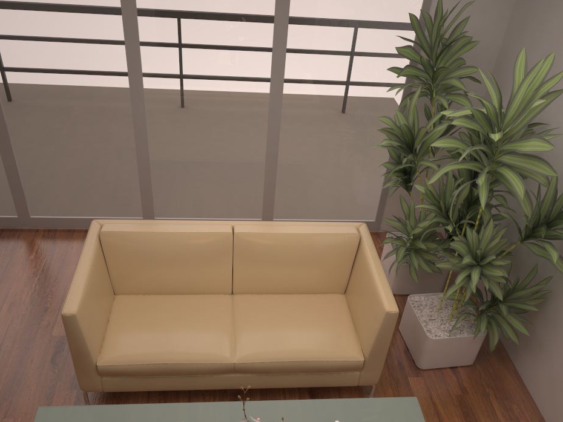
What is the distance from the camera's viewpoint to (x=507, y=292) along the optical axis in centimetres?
321

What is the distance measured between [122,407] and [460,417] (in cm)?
206

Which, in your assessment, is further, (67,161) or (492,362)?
(67,161)

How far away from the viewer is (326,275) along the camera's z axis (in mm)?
3448

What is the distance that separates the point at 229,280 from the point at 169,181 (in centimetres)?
135

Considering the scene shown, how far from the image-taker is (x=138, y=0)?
12.0 ft

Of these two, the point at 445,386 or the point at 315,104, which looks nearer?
the point at 445,386

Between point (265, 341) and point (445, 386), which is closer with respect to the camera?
point (265, 341)

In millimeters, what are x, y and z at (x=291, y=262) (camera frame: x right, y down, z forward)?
(63, 324, 3371)

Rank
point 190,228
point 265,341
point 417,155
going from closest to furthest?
1. point 265,341
2. point 190,228
3. point 417,155

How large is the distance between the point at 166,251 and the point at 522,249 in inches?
93.3

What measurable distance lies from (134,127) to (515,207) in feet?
9.30

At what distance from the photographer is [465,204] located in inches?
132

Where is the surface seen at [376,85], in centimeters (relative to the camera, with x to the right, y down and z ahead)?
(72, -94, 413)

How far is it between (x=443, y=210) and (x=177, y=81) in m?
2.12

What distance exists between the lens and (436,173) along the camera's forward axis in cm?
290

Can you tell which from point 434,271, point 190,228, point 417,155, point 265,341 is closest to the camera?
point 265,341

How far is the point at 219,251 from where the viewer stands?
130 inches

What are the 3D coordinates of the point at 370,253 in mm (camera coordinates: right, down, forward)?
(549, 260, 3282)

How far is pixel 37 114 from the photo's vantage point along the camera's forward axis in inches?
158

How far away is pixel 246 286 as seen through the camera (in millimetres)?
3436

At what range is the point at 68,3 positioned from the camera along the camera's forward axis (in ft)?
11.9

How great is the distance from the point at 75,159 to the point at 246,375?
7.49ft
